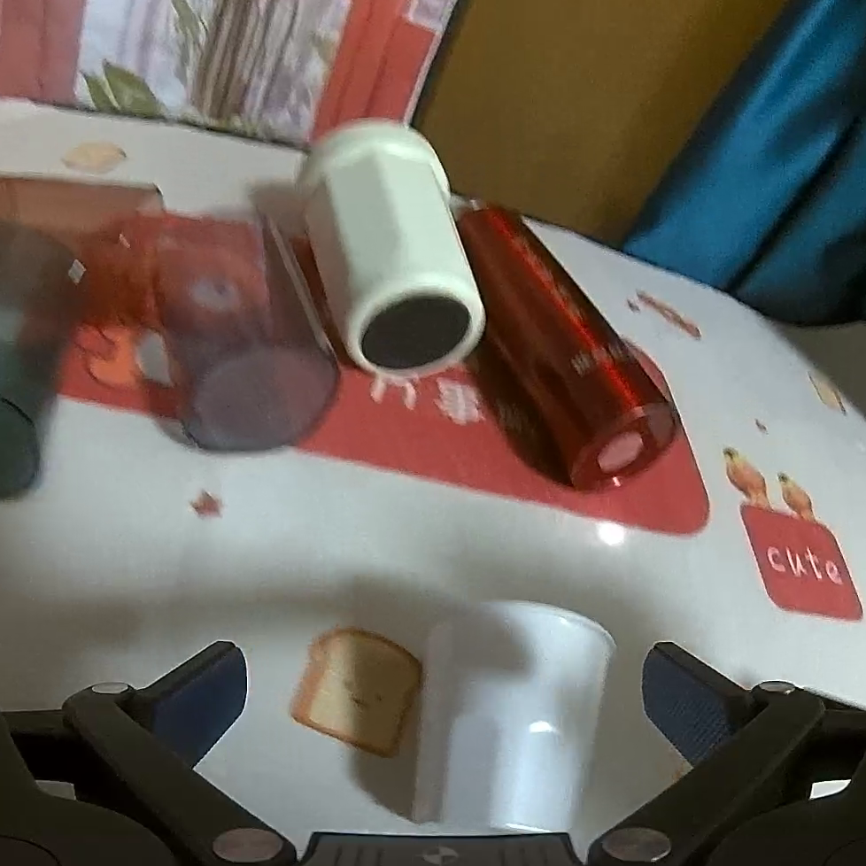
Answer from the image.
The estimated width of the dark red cylinder is 56mm.
The depth of the dark red cylinder is 294mm.
